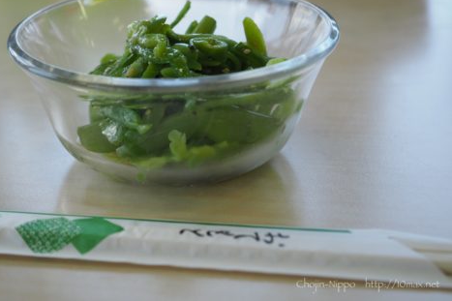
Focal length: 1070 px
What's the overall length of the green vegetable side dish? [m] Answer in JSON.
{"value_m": 0.067}
